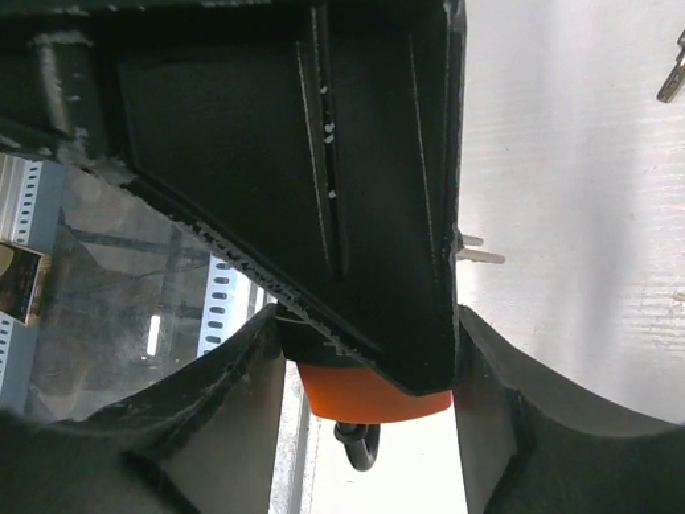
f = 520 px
Can you tell me which is farther away, the spot at (632,7) or the spot at (273,361)?
Answer: the spot at (632,7)
What distance separates the spot at (647,31) from the camera? (Unit: cm)
Answer: approx. 23.4 centimetres
Tell me how far into the scene the spot at (325,221) sits, measured from the camera. (Unit: cm)
Answer: approx. 9.7 centimetres
distance camera the spot at (286,153)
(Unit: cm)
Answer: approx. 9.3 centimetres
